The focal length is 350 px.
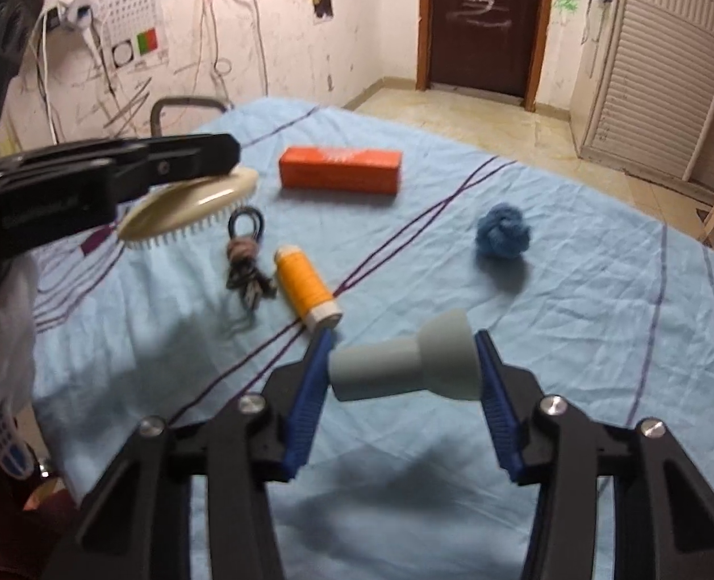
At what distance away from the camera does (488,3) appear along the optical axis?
163.1 centimetres

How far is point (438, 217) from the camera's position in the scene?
0.735 ft

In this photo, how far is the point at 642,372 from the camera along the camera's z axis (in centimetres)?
13.7

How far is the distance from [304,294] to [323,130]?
0.210 m

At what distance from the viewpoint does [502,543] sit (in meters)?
0.102

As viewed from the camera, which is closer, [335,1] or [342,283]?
[342,283]

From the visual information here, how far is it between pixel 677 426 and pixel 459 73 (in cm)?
264.5

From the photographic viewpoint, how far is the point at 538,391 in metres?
0.082

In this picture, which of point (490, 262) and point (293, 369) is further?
point (490, 262)

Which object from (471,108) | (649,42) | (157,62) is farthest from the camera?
(471,108)

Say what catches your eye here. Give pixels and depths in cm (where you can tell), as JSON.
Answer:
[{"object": "blue yarn ball", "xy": [501, 233], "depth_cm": 18.0}, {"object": "orange thread spool", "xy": [305, 287]}, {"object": "orange box", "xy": [339, 170], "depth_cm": 23.8}]

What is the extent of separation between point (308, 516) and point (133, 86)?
1.113 metres

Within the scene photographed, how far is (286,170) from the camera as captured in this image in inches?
9.71

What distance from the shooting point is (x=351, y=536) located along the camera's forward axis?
0.369 ft

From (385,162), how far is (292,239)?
83mm

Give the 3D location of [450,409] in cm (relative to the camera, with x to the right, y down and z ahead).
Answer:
(4.0, 5.4, 14.4)

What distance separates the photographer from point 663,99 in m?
1.081

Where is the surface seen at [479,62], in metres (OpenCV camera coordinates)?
(0.827, -1.601, 1.982)
